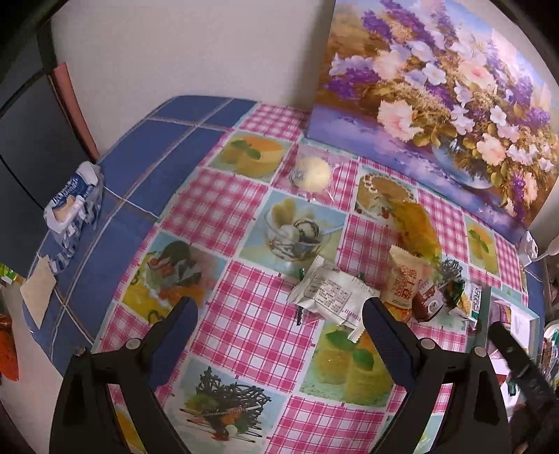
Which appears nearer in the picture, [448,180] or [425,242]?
[425,242]

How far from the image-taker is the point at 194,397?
0.582 ft

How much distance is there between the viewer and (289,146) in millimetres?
363

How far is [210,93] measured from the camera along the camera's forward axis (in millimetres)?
466

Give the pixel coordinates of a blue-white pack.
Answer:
(72,204)

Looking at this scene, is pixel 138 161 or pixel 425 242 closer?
pixel 425 242

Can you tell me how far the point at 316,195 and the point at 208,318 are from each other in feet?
0.737

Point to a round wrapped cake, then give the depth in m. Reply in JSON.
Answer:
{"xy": [313, 173], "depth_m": 0.284}

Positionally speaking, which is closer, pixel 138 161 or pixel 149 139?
pixel 138 161

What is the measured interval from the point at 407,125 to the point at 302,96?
9.74 inches

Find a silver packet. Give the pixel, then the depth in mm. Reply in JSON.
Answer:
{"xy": [332, 295], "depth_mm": 204}

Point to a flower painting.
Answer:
[447, 87]

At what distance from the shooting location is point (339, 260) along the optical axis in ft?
0.865

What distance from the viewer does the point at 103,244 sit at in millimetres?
258

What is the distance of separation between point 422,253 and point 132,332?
384 millimetres

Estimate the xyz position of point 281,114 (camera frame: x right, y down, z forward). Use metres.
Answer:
(0.006, -0.281, 0.420)

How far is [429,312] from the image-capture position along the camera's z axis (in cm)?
20.6

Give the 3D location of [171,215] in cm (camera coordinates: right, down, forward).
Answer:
(-15.7, -3.5, 28.6)

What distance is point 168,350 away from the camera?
0.072 meters

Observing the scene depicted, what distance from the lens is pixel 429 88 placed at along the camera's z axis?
0.219 metres

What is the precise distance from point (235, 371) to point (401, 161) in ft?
1.379

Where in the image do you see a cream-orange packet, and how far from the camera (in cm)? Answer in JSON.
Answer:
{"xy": [405, 283], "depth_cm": 19.1}
